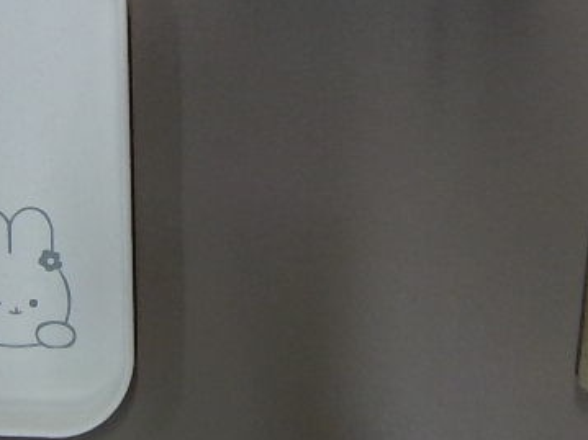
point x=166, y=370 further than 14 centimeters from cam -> Yes
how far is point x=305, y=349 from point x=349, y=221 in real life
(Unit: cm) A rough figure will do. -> 6 centimeters
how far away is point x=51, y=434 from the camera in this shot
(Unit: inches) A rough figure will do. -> 13 inches
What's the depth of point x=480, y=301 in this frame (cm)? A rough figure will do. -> 32 centimeters
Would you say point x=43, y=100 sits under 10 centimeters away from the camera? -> No
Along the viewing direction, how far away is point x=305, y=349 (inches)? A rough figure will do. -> 13 inches
